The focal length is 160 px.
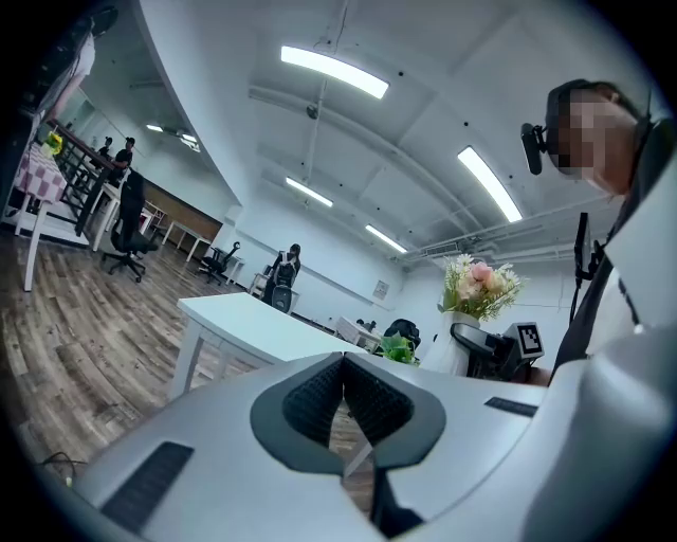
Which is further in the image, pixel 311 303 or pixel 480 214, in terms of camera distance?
pixel 311 303

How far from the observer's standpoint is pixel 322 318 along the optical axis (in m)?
5.00

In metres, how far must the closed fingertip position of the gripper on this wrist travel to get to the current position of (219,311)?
0.57

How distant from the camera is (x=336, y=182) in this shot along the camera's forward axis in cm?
379.3

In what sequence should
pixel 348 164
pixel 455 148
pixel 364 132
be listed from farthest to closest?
pixel 348 164, pixel 364 132, pixel 455 148

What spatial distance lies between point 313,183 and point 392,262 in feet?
11.85

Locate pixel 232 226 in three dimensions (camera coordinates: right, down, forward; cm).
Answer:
(-334.0, -144.8, 428.8)

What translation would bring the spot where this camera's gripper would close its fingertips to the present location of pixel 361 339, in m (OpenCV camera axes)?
(0.286, 0.892, 2.058)

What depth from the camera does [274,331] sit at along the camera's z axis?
1.984ft

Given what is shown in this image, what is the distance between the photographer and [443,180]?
7.903 feet

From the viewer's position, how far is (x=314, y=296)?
194.83 inches

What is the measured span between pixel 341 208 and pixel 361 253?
1.61m

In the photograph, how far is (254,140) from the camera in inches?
120.60

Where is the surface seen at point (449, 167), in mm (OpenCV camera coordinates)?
(1856, -1803, 2140)

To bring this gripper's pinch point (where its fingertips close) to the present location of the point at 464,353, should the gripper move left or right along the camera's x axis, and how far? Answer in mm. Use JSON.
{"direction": "right", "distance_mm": 183}

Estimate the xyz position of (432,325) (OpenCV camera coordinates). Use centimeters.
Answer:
(240.8, 138.8, 377.3)

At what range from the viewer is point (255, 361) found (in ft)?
1.34

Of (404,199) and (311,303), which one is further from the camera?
(311,303)

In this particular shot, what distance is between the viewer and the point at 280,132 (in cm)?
277.4

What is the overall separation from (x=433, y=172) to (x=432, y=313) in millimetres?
3435

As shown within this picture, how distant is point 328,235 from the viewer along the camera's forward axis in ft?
16.39

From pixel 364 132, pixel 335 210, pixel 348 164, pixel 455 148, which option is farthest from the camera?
pixel 335 210

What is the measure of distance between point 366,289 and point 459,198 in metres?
3.69

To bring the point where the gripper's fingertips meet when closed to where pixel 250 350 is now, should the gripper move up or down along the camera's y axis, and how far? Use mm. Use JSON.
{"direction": "down", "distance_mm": 174}

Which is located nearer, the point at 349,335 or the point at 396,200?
the point at 349,335

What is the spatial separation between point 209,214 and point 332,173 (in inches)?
157.09

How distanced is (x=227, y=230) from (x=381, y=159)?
4.61 metres
